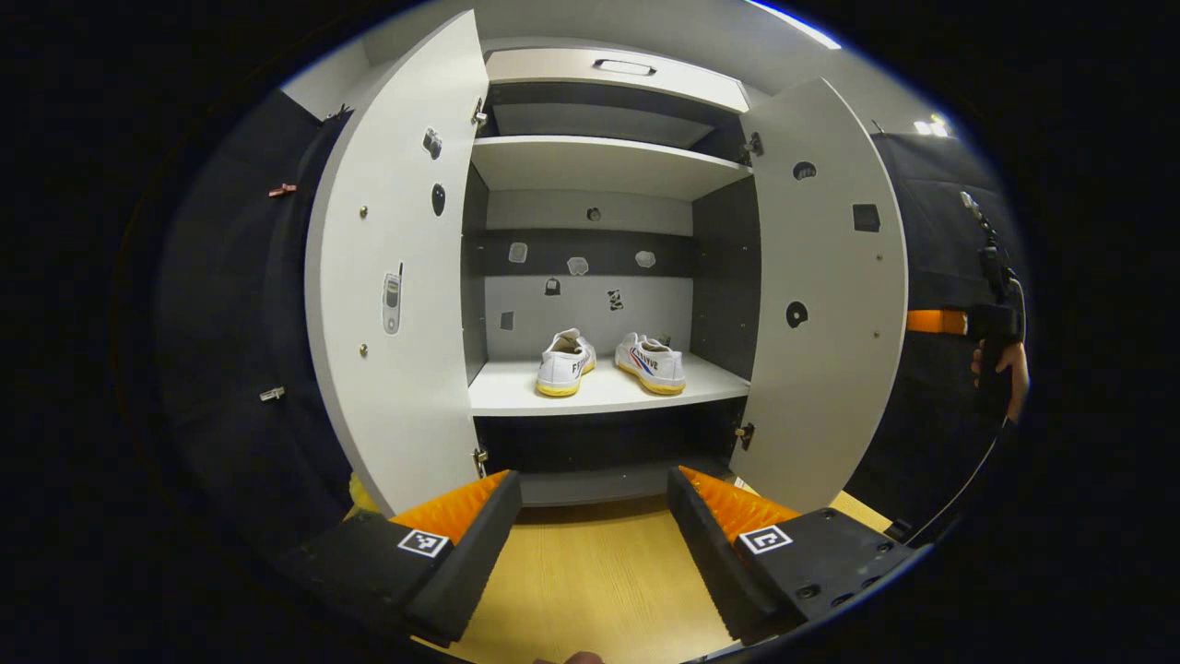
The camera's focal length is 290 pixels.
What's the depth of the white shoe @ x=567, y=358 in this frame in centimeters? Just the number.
44
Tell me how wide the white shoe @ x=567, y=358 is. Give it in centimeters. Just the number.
7
